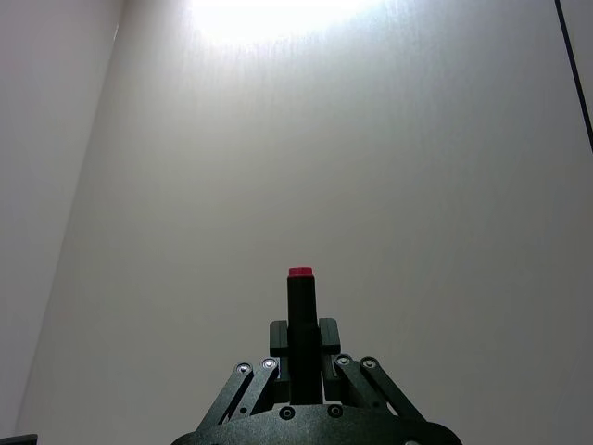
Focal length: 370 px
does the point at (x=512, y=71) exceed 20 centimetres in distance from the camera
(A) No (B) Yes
(B) Yes
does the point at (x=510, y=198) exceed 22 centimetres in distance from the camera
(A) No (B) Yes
(B) Yes
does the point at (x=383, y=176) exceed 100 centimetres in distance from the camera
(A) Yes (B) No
(B) No
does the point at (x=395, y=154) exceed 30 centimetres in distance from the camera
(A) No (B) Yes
(B) Yes
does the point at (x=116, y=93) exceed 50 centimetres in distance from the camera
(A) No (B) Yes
(B) Yes
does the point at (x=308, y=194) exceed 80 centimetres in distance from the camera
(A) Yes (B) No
(B) No
